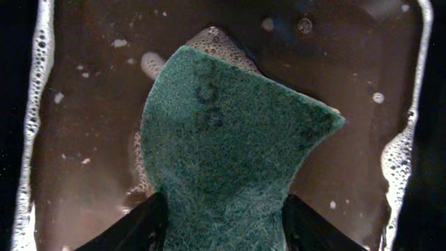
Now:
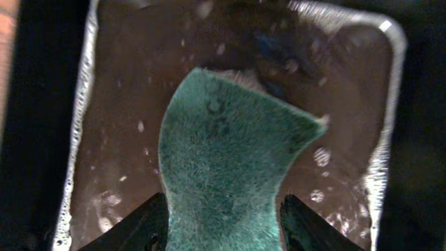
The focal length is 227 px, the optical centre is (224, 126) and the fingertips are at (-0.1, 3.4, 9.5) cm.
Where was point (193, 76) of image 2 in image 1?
[179, 55]
